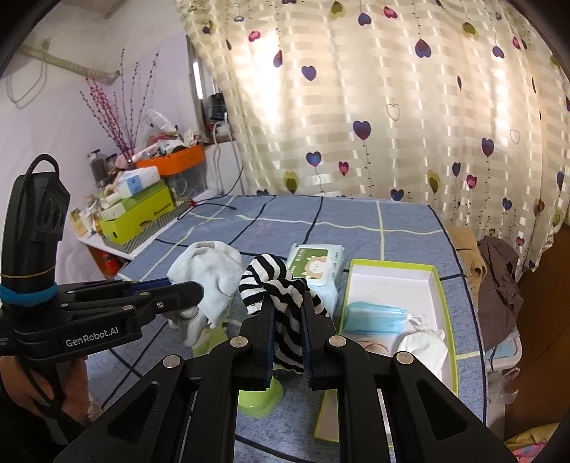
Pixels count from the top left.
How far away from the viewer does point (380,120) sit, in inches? 20.6 in
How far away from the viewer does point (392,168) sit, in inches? 23.3 in
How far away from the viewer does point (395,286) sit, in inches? 13.0 in
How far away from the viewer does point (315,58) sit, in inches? 18.8 in
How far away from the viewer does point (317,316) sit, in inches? 3.8 in
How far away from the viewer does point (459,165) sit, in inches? 18.8 in
